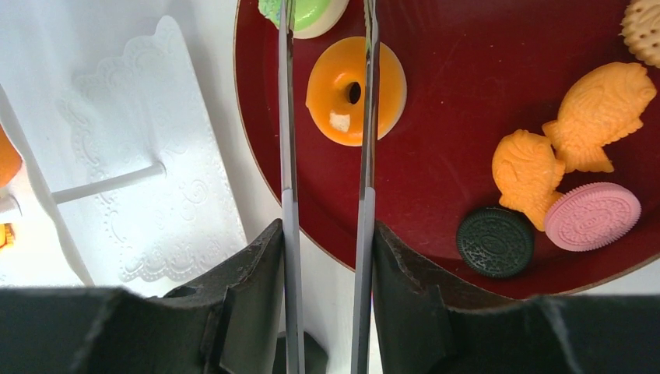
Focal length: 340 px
The point at <517, 292> has a depth from the camera of 21.0 centimetres.
The distance from the camera to the point at <452, 263> is 24.1 centimetres.
The point at <229, 100> is at a depth of 30.3 centimetres.
By my estimate, the point at <138, 27> is 33.5 centimetres from the camera.
Taking depth into account, the point at <452, 263> and the point at <229, 100> are 23.2 centimetres apart.
From where the picture was taken, the point at <475, 247> is about 21.9 centimetres away.
Along the camera's viewing axis, the point at <258, 344> is 8.1 centimetres out.
The depth of the point at <444, 279> is 8.4 centimetres.
